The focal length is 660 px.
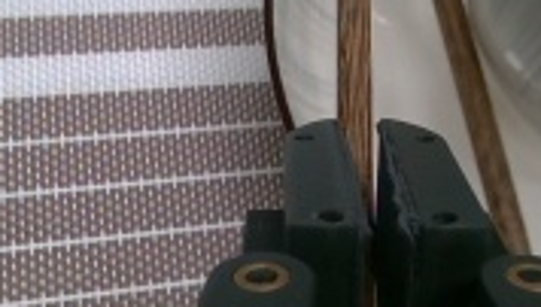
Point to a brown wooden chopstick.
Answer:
(357, 7)

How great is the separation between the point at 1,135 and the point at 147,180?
0.036 meters

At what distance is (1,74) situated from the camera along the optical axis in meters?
0.166

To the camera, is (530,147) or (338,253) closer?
(338,253)

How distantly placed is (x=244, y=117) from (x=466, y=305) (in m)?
0.100

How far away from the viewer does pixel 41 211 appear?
15.5 centimetres

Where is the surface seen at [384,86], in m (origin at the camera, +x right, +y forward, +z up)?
(0.030, 0.171, 0.017)

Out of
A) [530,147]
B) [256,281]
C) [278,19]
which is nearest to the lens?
[256,281]

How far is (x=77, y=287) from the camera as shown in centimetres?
14.9

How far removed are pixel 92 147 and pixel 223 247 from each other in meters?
0.040

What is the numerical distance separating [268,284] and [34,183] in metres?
0.100

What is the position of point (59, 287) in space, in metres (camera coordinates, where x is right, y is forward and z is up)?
(-0.047, 0.149, -0.030)

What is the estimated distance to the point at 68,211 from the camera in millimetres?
155

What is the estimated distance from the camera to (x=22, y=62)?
0.168m

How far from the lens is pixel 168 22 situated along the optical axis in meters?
0.177

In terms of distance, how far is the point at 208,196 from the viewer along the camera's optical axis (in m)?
0.161

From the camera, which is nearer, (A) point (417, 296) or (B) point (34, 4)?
(A) point (417, 296)

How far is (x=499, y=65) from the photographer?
0.441 ft
